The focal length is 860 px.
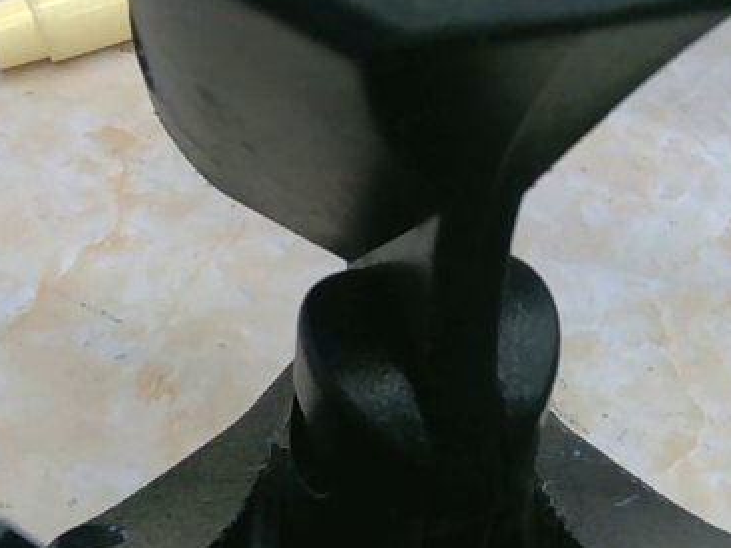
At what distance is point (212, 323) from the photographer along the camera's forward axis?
0.903 feet

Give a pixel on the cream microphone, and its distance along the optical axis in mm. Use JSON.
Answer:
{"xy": [60, 14], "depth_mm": 340}

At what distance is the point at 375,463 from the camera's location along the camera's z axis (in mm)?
84

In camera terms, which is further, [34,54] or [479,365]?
[34,54]

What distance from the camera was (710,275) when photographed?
293mm

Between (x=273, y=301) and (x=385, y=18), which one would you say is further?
(x=273, y=301)

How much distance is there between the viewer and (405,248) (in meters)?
0.074

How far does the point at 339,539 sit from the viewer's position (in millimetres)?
93

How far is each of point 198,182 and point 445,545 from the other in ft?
0.795

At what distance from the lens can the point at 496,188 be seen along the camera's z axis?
0.203 ft

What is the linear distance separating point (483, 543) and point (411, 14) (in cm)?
6.5

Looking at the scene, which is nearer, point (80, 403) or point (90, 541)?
point (90, 541)

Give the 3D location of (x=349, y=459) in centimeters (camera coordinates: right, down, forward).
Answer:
(-0.2, 1.8, 8.6)

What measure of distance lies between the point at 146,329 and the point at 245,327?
31 mm

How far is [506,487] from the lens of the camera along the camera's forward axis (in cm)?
9.0

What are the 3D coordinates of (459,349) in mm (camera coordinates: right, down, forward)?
(8, 7, 75)

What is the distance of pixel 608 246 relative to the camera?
30.1 centimetres

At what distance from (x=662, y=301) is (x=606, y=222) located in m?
0.039
